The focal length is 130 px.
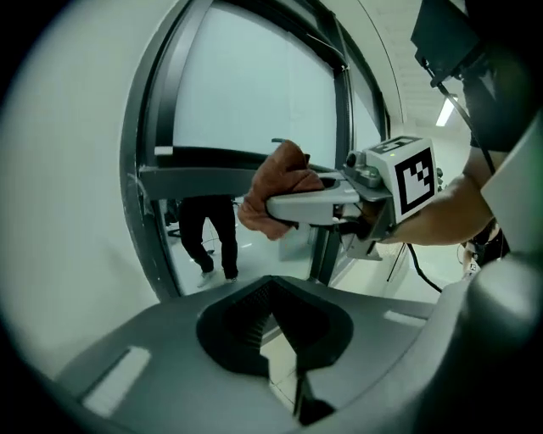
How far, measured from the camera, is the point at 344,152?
643 mm

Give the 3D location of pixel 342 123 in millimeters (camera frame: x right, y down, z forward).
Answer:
(407, -540, 597)

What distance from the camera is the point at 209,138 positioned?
0.269 m

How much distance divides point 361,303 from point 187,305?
9.1 centimetres

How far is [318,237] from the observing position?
0.944 metres

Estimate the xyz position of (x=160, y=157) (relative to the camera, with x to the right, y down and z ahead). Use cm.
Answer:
(-22.5, -11.8, 19.6)

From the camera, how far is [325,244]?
91.6cm

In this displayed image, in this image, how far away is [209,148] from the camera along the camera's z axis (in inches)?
9.40

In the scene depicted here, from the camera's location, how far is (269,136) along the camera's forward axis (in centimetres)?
38.1

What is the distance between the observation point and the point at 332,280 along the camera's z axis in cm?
98.3

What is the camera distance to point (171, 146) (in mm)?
197

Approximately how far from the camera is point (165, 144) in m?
0.189

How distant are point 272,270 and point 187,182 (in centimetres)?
132.9

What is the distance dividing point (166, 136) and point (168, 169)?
0.229 feet

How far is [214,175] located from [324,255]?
3.128ft

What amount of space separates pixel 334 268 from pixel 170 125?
1174 millimetres

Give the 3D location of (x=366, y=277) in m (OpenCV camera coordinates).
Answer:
(1.091, 0.720, 1.200)
